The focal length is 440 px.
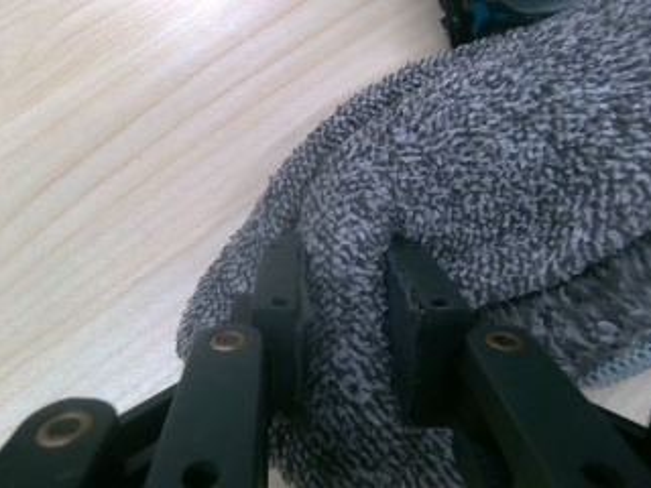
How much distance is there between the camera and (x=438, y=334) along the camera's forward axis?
2.80 inches

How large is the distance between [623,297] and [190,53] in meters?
0.150

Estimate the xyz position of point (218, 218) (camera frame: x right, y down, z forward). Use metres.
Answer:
(-0.035, -0.008, 0.141)

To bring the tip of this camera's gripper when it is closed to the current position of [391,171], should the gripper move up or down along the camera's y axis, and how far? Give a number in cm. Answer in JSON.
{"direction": "up", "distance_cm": 2.1}

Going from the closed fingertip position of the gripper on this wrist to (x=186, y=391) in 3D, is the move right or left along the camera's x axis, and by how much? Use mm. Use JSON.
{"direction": "left", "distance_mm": 21}

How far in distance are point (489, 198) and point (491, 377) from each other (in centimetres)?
3.7

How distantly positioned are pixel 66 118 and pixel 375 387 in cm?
14.1

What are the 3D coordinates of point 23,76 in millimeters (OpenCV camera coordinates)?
(-111, -62, 154)

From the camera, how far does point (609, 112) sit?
0.082 metres

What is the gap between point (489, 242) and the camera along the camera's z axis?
0.285ft

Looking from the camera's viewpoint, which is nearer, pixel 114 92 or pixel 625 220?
pixel 625 220

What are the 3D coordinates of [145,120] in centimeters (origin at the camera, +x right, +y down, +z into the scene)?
(-6.3, -4.3, 15.0)

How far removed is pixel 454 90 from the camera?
9.2cm

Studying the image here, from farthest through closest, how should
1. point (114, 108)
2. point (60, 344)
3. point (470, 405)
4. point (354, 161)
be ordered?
point (114, 108), point (60, 344), point (354, 161), point (470, 405)

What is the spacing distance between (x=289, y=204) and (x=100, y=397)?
8.5cm

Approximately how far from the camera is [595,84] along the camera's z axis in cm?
8.5

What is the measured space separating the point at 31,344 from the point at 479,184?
5.27 inches

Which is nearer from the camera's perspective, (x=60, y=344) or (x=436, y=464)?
(x=436, y=464)

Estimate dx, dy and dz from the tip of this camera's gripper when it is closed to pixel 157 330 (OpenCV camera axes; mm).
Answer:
(-54, 19, 18)

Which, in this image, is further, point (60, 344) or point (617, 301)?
point (60, 344)

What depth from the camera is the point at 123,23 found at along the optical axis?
161 mm

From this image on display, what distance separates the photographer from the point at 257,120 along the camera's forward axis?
15.1cm

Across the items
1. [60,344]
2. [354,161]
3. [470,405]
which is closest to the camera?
[470,405]

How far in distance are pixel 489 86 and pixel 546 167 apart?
2.0 cm

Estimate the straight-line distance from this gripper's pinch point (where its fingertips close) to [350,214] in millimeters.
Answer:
32

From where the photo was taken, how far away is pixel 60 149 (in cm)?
14.7

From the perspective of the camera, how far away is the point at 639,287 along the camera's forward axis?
8.9 centimetres
